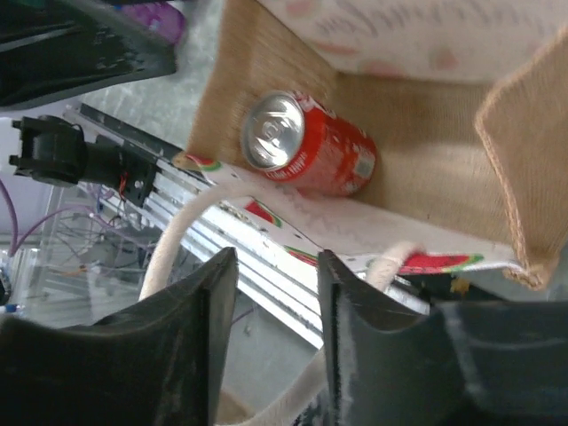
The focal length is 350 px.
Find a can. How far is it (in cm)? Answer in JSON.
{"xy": [296, 142], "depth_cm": 22.3}
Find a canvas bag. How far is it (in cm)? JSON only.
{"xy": [456, 191], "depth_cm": 26.7}
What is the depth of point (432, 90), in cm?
28.3
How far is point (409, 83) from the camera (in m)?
0.30
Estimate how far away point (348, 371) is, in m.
0.08
